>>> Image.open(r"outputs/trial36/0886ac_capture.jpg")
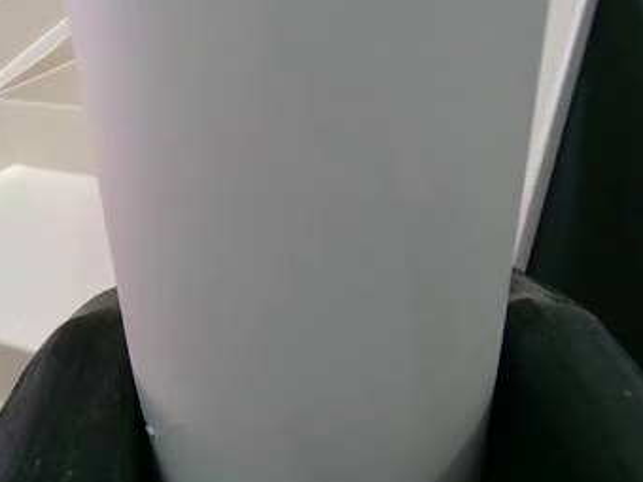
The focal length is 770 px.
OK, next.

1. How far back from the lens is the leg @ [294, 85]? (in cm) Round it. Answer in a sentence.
From where the picture was taken, the leg @ [294, 85] is about 5 cm away.
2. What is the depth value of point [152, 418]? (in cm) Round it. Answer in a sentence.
By my estimate, point [152, 418] is 7 cm from the camera.
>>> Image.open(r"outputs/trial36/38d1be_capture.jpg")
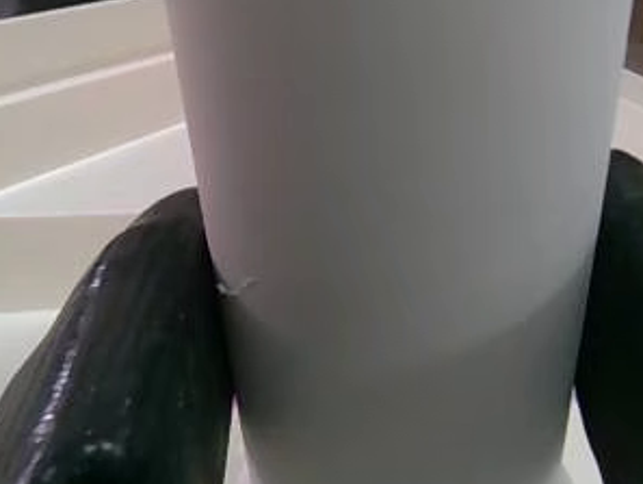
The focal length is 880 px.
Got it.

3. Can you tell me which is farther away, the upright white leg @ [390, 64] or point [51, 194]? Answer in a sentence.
Between the upright white leg @ [390, 64] and point [51, 194], the more distant from the lens is point [51, 194].
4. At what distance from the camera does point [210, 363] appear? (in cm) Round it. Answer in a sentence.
From the viewpoint of this photo, point [210, 363] is 7 cm away.
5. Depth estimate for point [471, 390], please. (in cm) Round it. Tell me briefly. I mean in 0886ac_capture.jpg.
Looking through the camera, point [471, 390] is about 7 cm away.
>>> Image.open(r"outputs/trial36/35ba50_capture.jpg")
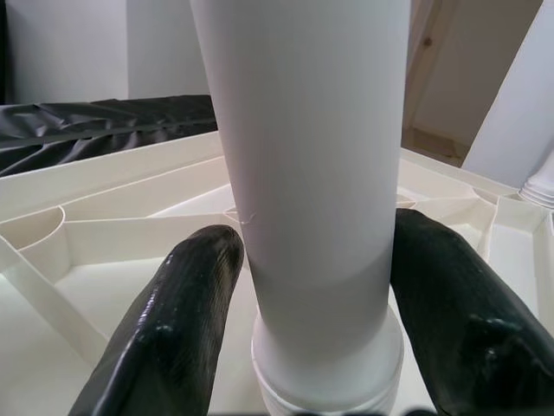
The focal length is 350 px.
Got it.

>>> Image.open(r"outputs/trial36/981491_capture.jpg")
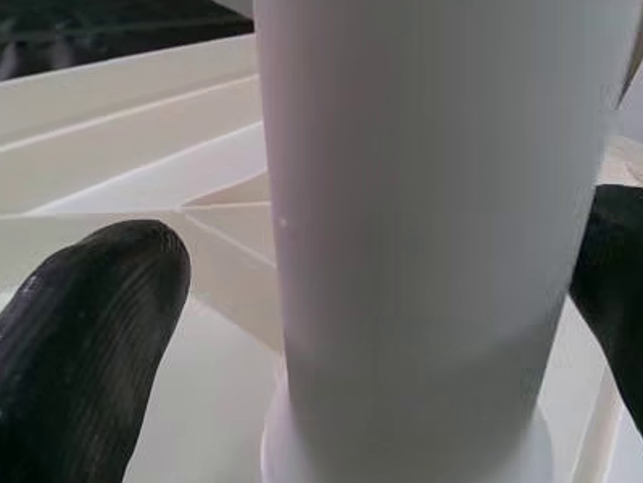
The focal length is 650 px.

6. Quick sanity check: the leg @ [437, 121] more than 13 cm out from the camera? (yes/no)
no
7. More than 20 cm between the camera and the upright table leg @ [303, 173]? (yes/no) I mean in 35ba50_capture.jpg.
no
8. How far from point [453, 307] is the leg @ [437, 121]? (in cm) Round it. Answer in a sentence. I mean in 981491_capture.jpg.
A straight line from the leg @ [437, 121] to point [453, 307] would be 2 cm long.
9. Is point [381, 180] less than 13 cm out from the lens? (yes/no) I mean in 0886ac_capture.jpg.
yes
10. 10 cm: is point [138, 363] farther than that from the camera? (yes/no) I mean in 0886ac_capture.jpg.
no
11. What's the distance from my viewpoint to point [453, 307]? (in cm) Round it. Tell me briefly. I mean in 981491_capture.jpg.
Along the camera's viewing axis, point [453, 307] is 7 cm out.
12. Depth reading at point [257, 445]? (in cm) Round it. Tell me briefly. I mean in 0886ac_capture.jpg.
Point [257, 445] has a depth from the camera of 6 cm.
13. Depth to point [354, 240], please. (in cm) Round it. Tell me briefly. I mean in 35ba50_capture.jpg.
In camera coordinates, point [354, 240] has a depth of 7 cm.
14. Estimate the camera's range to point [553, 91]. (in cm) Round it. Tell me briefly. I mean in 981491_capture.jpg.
The depth of point [553, 91] is 6 cm.
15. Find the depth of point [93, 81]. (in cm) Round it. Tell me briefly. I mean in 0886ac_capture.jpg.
The z-distance from the camera to point [93, 81] is 6 cm.
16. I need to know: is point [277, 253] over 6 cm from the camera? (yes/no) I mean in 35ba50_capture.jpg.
yes
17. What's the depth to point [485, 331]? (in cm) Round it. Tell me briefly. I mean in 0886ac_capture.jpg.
From the lens, point [485, 331] is about 6 cm away.
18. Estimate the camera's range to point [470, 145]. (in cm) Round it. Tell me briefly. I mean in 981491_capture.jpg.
The camera depth at point [470, 145] is 6 cm.
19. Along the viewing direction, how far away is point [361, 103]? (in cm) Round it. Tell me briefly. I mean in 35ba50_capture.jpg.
The z-distance from the camera to point [361, 103] is 6 cm.
